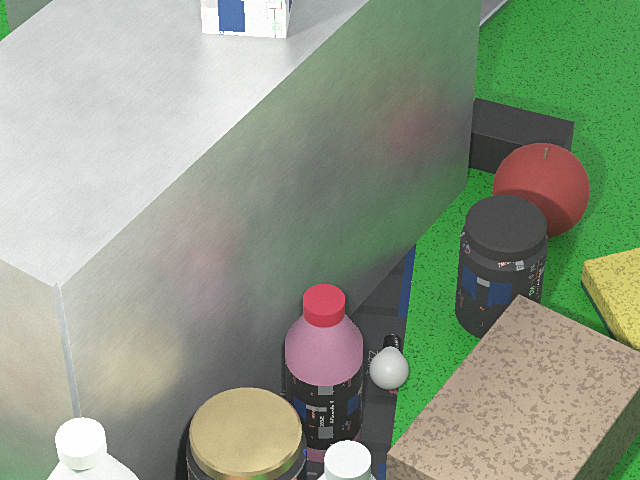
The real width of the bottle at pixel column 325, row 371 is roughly 0.06 m.
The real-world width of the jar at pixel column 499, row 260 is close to 0.07 m.
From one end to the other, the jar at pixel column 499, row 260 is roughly 0.10 m.
